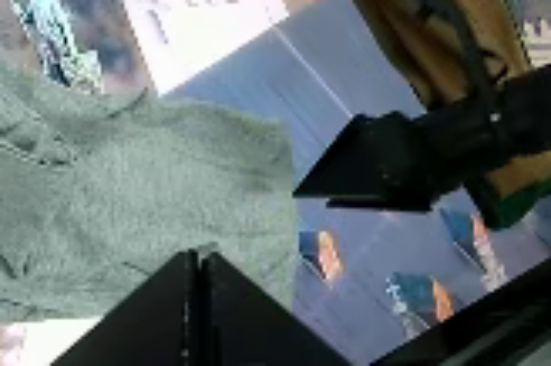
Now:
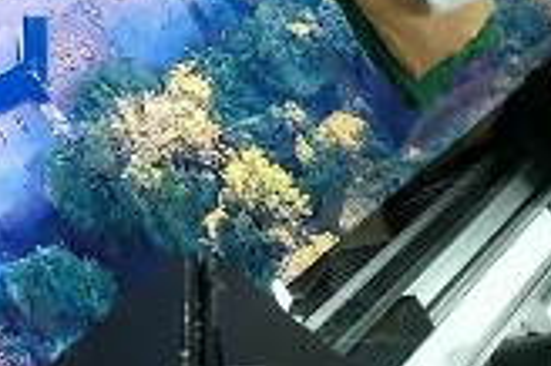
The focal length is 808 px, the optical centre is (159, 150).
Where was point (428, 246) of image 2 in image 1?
[489, 363]
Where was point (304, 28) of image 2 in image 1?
hidden
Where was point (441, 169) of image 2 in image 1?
[511, 292]
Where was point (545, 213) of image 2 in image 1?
out of view
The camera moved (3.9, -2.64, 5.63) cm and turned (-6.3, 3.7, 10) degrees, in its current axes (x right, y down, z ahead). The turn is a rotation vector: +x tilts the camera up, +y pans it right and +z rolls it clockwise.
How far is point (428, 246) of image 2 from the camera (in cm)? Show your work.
Same point in image 1: (489, 363)
Lens distortion: small
With the camera's turn undone = (489, 363) rotated by (6.3, -3.7, -10) degrees = (447, 214)
Parallax in y = 214 - 246 = -32 px
Pixels from centre = 214 - 150 = 64 px
Depth = (focal length * move down - pixels from centre * move ahead) / parallax = (808 * (-2.64) - 64 * 5.63) / (-32) = (-2133.12 - 360.32) / (-32) = -2493.44 / (-32) = 77.9 cm
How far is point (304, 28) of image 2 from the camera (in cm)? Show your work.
Same point in image 1: hidden, so can't triangulate
Depth ~ 75.0 cm
